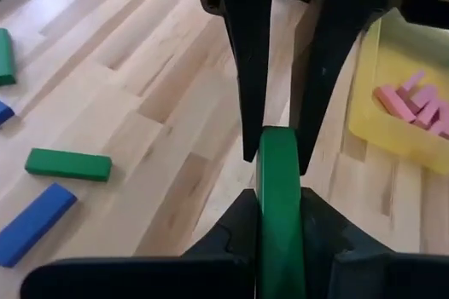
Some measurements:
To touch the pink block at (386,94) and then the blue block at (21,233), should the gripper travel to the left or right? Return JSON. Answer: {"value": "left"}
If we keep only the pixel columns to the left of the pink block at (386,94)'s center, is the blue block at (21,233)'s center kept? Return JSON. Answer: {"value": "yes"}
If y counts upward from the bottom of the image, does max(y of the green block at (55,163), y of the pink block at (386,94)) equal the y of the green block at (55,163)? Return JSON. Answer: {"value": "no"}
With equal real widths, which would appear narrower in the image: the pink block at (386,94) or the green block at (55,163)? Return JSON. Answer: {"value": "the pink block"}
